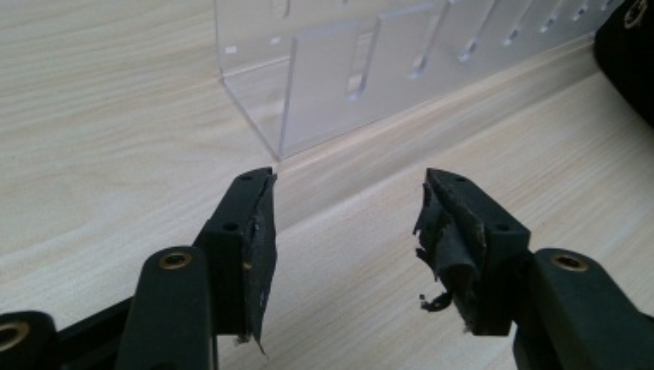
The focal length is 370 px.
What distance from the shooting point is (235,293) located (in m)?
0.076

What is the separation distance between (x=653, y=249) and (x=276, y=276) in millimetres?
199

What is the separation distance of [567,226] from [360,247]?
0.115 m

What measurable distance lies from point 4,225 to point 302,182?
0.409ft

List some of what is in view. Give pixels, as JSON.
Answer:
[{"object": "clear rack", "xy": [399, 52]}]

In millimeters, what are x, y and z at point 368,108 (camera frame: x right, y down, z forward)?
(23, -41, 202)

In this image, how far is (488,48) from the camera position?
0.730 ft

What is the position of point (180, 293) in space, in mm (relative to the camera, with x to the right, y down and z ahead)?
(-24, 18, 61)

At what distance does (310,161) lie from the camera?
19.2 centimetres

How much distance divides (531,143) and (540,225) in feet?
0.199

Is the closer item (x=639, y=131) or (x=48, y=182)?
(x=48, y=182)

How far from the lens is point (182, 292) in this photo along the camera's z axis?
0.203 ft

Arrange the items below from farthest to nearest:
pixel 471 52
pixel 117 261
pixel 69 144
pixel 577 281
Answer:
pixel 471 52
pixel 69 144
pixel 117 261
pixel 577 281

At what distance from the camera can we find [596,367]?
0.046 metres

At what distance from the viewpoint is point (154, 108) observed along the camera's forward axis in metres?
0.193

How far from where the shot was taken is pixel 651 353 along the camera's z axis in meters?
0.049

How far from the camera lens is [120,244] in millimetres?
150

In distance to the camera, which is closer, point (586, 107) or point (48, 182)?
point (48, 182)
